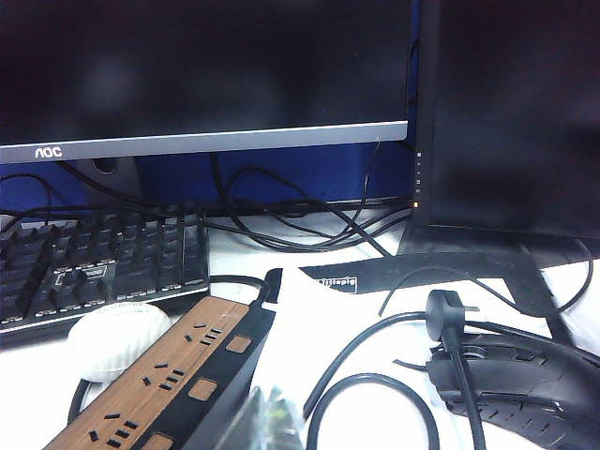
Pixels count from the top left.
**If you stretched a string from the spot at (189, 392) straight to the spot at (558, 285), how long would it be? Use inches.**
About 12.1 in, straight-line.

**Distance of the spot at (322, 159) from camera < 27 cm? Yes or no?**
no

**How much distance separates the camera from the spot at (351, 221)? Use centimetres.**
It's about 46.7 cm away.

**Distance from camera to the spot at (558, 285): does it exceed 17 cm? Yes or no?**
yes

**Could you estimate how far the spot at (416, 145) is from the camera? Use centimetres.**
38.9 cm or so.

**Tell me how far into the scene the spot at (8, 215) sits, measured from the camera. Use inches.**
That's 20.7 in.

